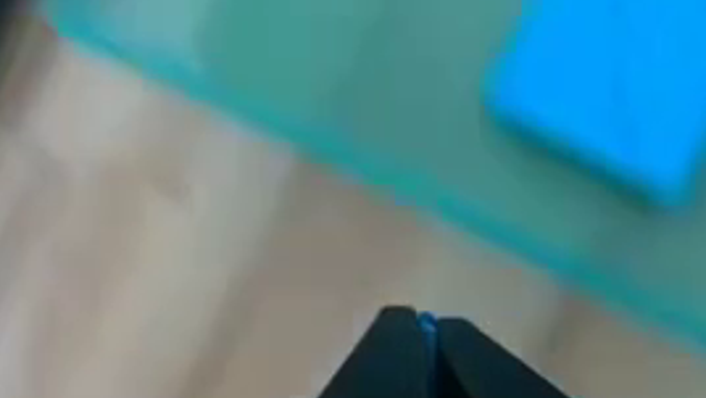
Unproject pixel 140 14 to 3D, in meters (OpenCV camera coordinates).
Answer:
(-0.074, -0.065, 0.301)

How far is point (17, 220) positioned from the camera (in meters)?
0.311

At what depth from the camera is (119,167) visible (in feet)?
0.987

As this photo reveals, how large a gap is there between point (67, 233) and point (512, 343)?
0.160 meters

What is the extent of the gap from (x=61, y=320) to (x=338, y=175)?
0.114m

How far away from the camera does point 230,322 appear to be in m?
0.286

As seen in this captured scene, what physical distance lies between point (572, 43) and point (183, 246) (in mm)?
144

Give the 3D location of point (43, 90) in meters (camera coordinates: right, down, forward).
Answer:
(-0.113, -0.039, 0.311)

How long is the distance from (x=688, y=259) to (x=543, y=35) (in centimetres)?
7.9

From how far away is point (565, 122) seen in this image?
256 millimetres

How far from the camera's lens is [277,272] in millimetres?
282

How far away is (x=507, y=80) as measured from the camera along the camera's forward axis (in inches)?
10.31

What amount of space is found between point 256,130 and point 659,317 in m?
0.140

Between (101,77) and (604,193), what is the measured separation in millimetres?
177

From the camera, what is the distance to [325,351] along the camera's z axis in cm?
27.6

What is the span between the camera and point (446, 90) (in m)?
0.270

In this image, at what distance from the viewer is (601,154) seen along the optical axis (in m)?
0.253

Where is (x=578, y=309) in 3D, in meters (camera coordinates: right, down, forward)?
(0.067, 0.033, 0.255)
